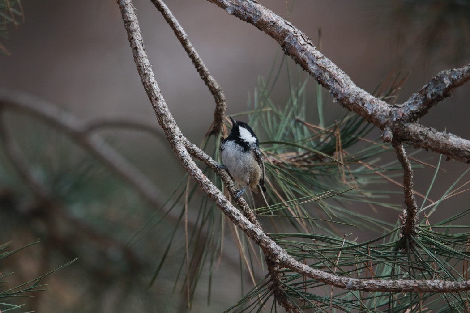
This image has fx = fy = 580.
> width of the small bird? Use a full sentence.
The width of the small bird is 4.8 cm.
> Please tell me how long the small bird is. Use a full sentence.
The length of the small bird is about 10.0 cm.
